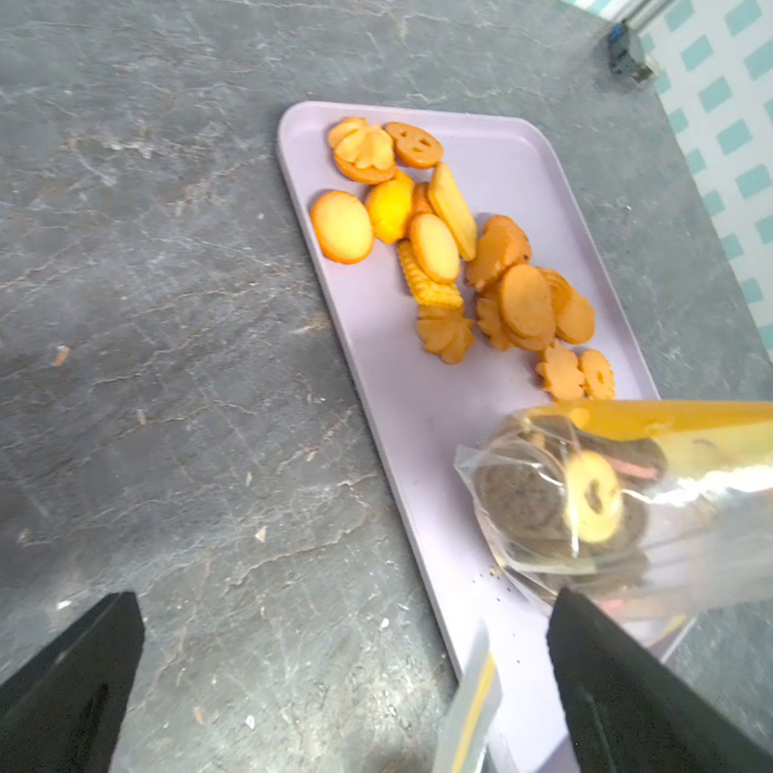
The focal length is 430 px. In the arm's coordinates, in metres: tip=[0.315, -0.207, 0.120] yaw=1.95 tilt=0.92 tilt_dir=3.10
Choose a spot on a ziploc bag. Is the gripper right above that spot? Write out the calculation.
Ziploc bag: at (680, 508)
Spot straight below the gripper: (222, 581)
Offset right in the picture ≈ 0.140 m
Offset up in the picture ≈ 0.026 m
Picture right, in the arm's axes = (cos(yaw), sin(yaw)) = (cos(1.95), sin(1.95)) = (-0.370, 0.929)
Picture up, in the arm's axes = (-sin(yaw), cos(yaw)) = (-0.929, -0.370)
Move = offset right × picture right + offset up × picture up = 0.140 × (-0.370, 0.929) + 0.026 × (-0.929, -0.370) = (-0.076, 0.120) m
Target = tip + move = (0.315, -0.207) + (-0.076, 0.120) = (0.239, -0.087) m
Length of the move = √((-0.076)² + 0.120²) = 0.142 m
Lined up (within 0.02 m)? 0.142 ≥ 0.02, so no
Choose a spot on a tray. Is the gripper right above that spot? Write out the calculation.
Tray: at (435, 406)
Spot straight below the gripper: (222, 581)
Offset right in the picture ≈ 0.117 m
Offset up in the picture ≈ 0.087 m
Picture right, in the arm's axes = (cos(yaw), sin(yaw)) = (cos(1.95), sin(1.95)) = (-0.370, 0.929)
Picture up, in the arm's axes = (-sin(yaw), cos(yaw)) = (-0.929, -0.370)
Move = offset right × picture right + offset up × picture up = 0.117 × (-0.370, 0.929) + 0.087 × (-0.929, -0.370) = (-0.124, 0.077) m
Target = tip + move = (0.315, -0.207) + (-0.124, 0.077) = (0.191, -0.130) m
Length of the move = √((-0.124)² + 0.077²) = 0.146 m
Lined up (within 0.02 m)? 0.146 ≥ 0.02, so no
